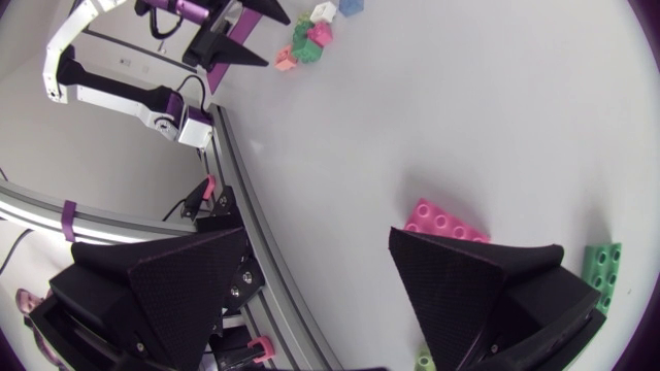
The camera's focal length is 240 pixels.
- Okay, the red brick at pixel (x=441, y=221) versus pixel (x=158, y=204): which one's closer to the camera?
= red brick at pixel (x=441, y=221)
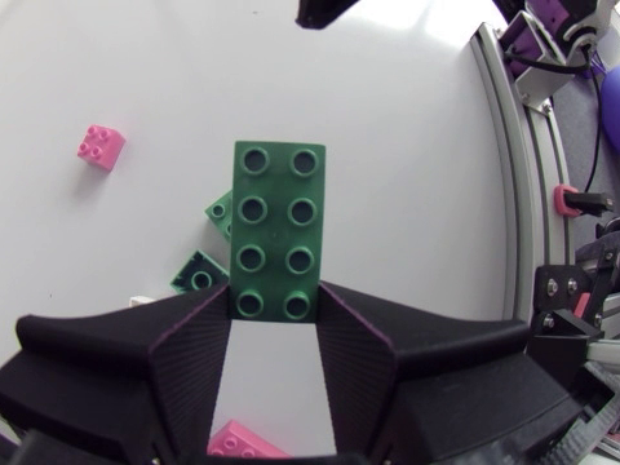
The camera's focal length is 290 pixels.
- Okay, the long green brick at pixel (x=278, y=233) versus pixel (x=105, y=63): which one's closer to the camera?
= long green brick at pixel (x=278, y=233)
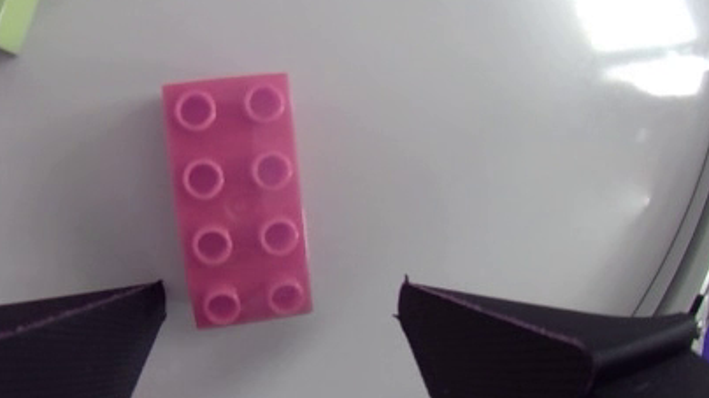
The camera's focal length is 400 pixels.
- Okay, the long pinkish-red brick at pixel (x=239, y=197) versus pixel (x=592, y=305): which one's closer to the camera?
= long pinkish-red brick at pixel (x=239, y=197)
